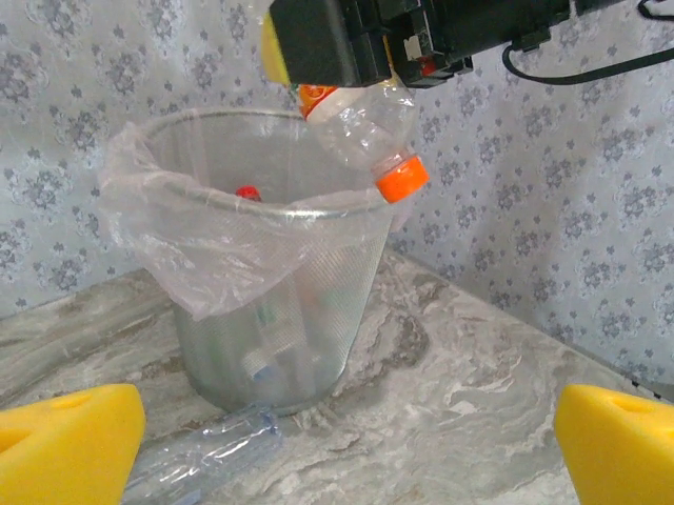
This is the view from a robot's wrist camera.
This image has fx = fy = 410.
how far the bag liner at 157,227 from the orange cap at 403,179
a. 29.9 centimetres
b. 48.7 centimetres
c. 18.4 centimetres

c. 18.4 centimetres

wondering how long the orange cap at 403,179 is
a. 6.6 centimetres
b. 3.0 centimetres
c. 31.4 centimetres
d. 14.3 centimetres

b. 3.0 centimetres

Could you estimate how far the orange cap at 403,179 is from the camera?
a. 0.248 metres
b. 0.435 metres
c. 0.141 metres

a. 0.248 metres

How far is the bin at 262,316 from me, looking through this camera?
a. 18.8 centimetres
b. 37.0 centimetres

b. 37.0 centimetres

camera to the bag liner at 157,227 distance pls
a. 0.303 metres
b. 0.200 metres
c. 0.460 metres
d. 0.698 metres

a. 0.303 metres

